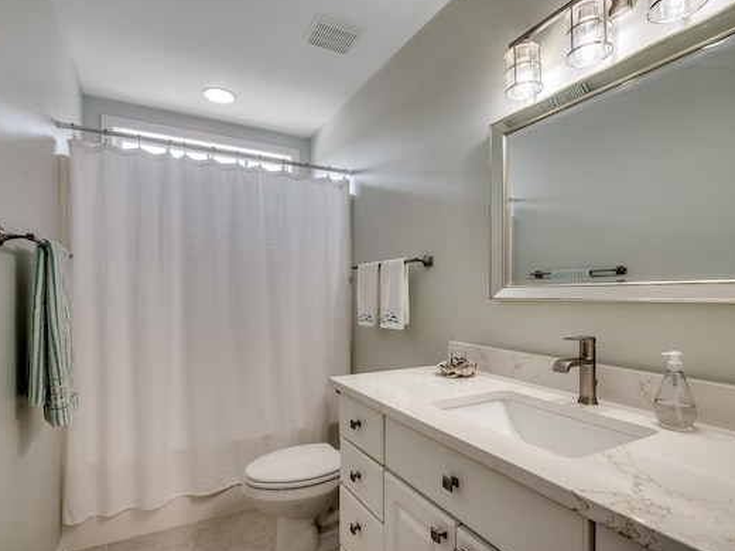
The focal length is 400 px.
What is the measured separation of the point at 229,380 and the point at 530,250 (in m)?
1.71

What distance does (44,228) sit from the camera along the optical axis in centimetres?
164

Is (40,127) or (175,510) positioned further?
(175,510)

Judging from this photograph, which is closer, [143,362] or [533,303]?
[533,303]

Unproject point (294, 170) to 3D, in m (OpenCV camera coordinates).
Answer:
(-0.52, -0.76, 2.91)

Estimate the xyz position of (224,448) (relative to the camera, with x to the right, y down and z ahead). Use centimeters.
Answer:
(-79, 95, 220)

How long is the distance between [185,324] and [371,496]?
142 centimetres

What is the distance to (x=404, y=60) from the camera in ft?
6.83

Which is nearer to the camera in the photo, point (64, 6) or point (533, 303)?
point (533, 303)

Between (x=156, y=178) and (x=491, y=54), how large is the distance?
1711mm

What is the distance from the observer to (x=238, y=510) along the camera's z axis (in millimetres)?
2248

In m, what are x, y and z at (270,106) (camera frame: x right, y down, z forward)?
(-0.65, -1.13, 2.71)

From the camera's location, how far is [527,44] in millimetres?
1332

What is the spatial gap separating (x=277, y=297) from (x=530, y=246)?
4.85ft

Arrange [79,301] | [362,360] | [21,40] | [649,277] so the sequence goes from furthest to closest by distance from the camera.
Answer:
[362,360]
[79,301]
[21,40]
[649,277]

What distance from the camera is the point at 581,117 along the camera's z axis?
1.25 m

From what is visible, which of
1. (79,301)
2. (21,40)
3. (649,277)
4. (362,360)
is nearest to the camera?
(649,277)

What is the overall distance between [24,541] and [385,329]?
5.33 feet

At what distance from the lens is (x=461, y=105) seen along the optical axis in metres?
1.69

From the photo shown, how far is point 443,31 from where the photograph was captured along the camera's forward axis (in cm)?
182

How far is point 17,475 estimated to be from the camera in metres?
1.25

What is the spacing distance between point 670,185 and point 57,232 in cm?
237

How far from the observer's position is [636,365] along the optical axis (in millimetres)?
1067
